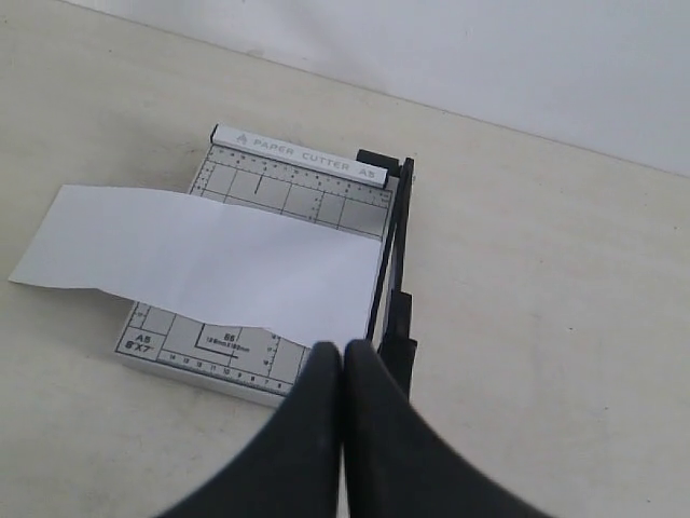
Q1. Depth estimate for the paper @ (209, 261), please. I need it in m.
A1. approx. 0.432 m

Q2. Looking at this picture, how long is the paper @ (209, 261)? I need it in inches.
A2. approx. 11.6 in

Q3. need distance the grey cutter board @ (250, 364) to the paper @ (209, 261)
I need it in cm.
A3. approx. 9.1 cm

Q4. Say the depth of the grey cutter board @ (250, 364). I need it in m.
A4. approx. 0.397 m

